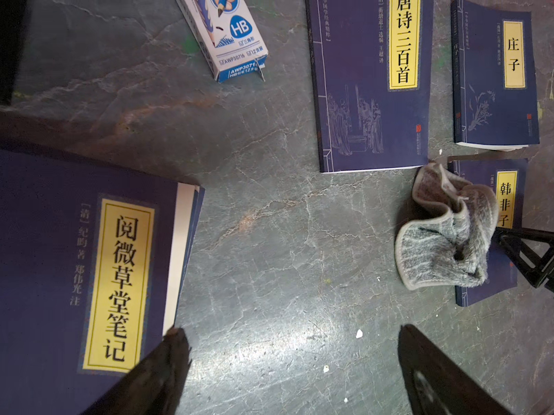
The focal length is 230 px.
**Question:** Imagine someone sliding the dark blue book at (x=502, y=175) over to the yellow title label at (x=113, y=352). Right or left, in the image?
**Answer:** left

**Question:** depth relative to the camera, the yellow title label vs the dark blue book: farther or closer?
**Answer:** closer

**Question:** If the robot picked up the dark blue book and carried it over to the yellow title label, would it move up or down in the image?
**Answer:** down

